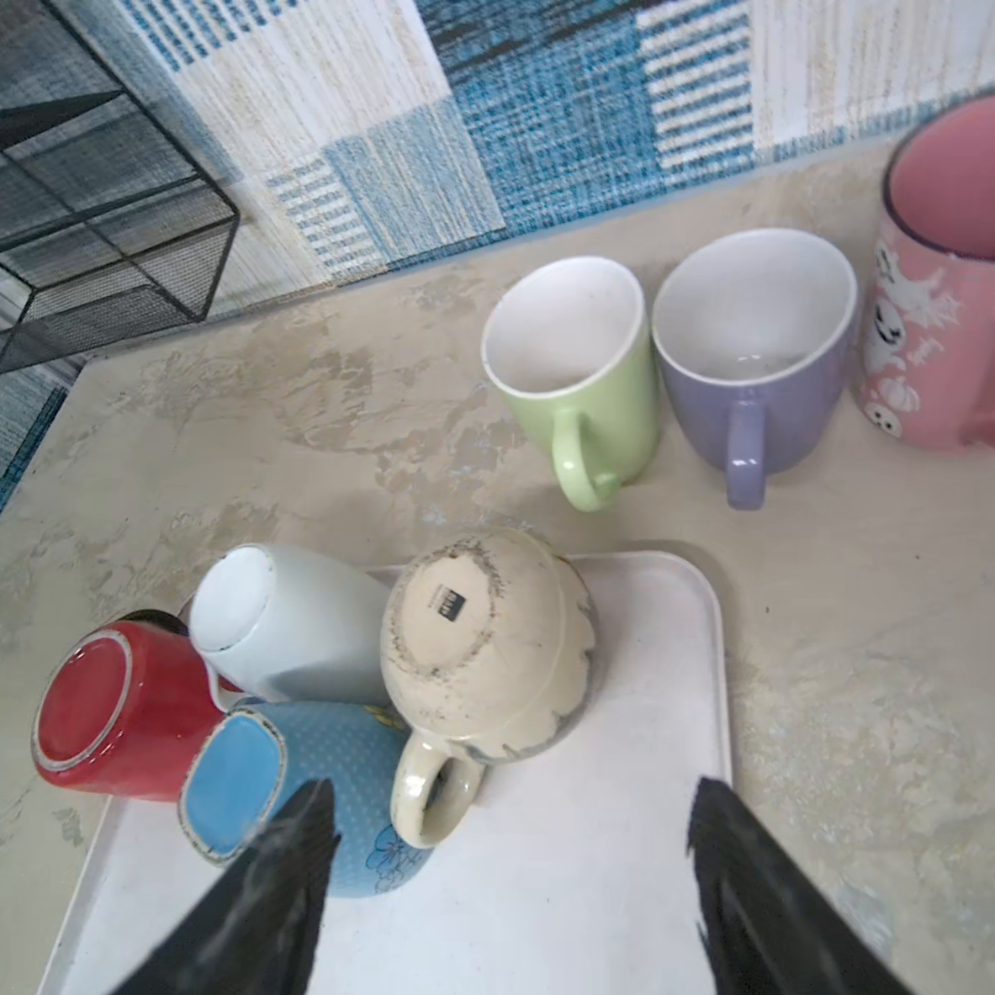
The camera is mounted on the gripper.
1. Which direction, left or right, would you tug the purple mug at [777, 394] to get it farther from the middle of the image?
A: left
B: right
B
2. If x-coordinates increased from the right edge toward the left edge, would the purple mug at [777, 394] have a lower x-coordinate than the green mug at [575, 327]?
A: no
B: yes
B
